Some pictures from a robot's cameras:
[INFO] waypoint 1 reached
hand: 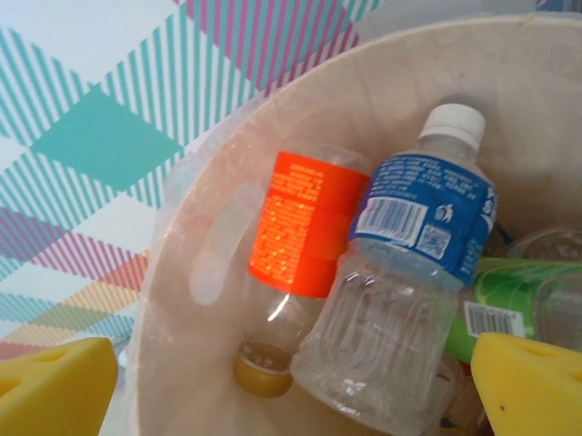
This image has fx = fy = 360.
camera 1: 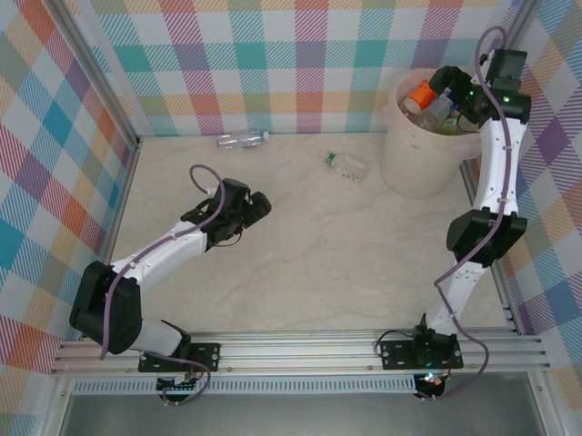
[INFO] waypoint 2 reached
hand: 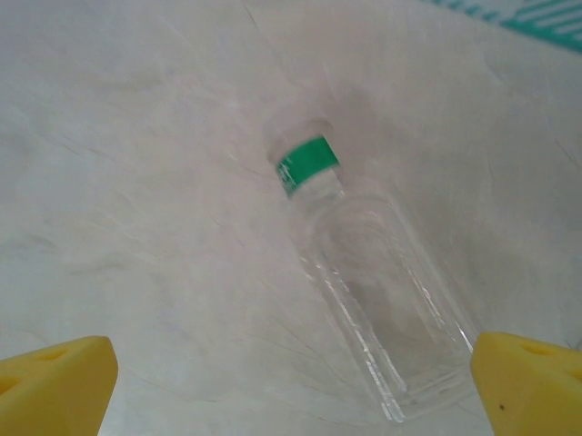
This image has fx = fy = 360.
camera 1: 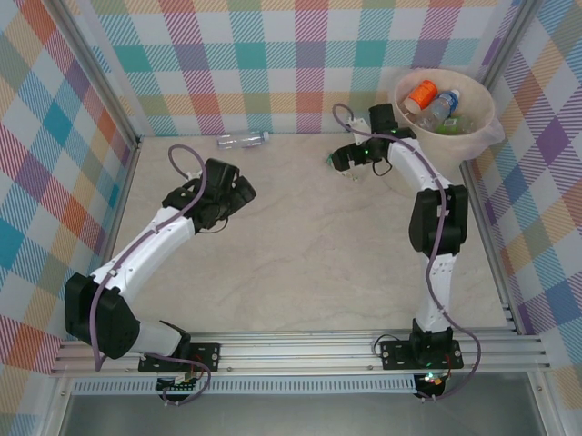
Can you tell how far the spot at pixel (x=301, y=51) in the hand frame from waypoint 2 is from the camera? About 24.6 centimetres
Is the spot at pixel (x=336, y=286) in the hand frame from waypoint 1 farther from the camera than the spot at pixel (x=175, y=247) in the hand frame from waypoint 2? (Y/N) N
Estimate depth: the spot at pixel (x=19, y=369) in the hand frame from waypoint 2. About 7.2 centimetres
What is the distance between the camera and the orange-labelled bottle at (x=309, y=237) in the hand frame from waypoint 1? About 19.5 centimetres
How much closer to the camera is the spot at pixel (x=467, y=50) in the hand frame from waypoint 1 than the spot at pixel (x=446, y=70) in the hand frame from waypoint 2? 6.3 centimetres
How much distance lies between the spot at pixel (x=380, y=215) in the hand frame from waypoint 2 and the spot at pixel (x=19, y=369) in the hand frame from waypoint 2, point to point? About 18.5 centimetres
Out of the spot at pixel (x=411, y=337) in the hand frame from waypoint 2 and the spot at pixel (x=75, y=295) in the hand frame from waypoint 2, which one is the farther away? The spot at pixel (x=75, y=295) in the hand frame from waypoint 2
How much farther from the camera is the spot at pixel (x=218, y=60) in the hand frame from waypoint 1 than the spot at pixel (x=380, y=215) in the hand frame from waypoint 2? 4.6 centimetres
